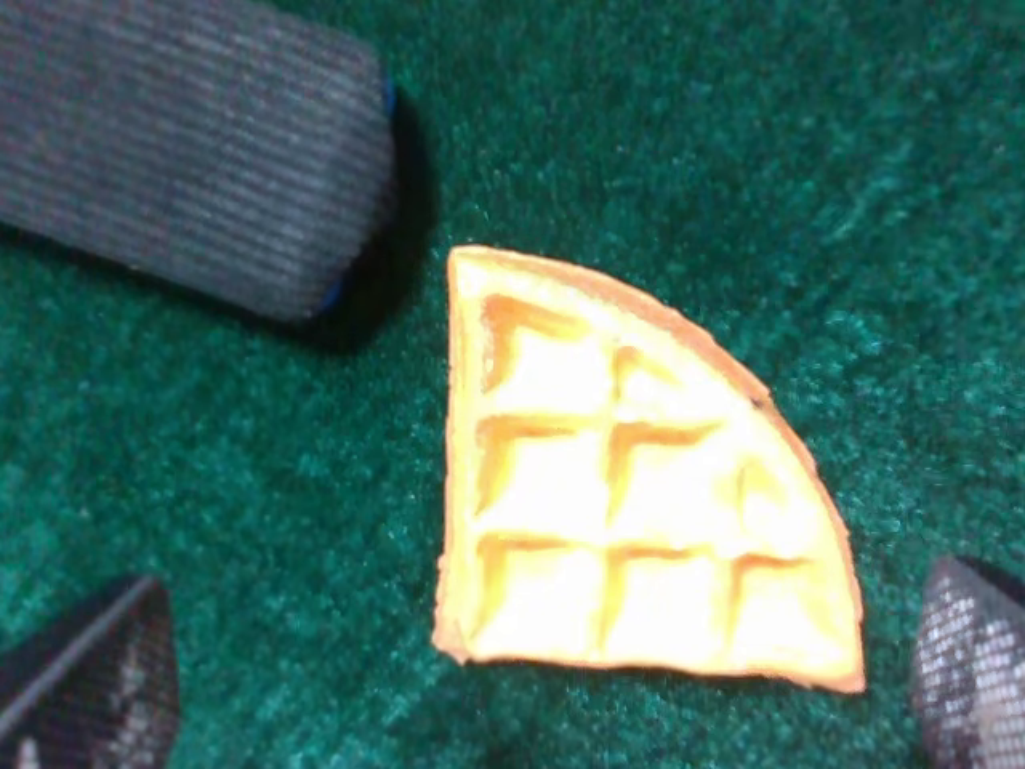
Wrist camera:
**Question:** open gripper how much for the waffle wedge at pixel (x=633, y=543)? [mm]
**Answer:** Around 72 mm across.

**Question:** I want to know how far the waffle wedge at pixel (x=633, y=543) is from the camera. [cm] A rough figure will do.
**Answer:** Maybe 18 cm.

